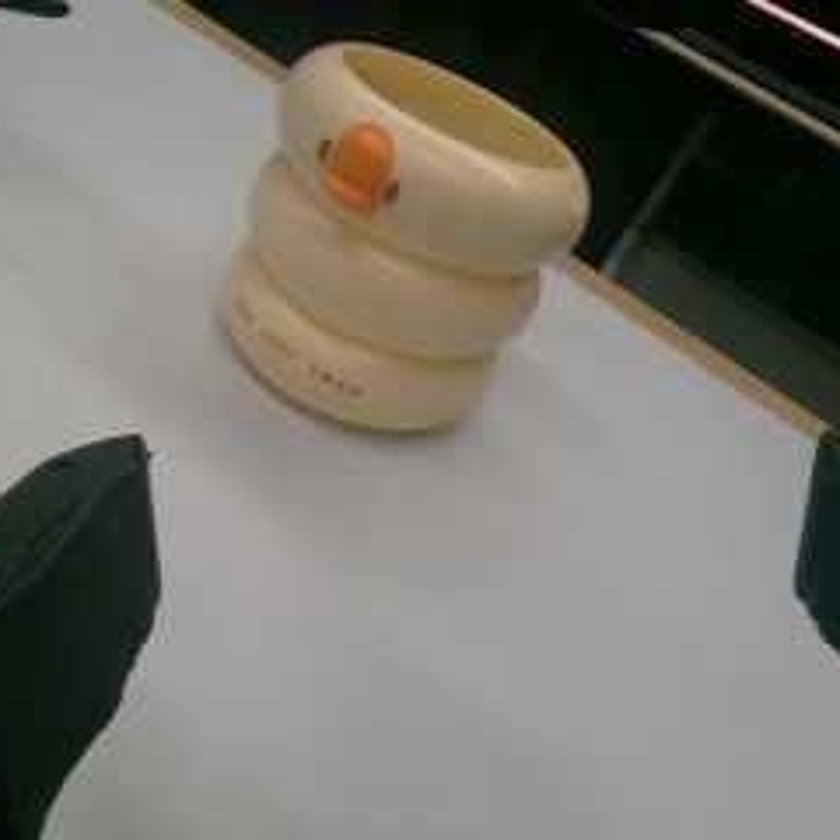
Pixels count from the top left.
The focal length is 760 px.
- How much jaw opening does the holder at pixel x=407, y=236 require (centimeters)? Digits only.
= 9.6
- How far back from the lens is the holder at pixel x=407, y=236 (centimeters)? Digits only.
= 21.0
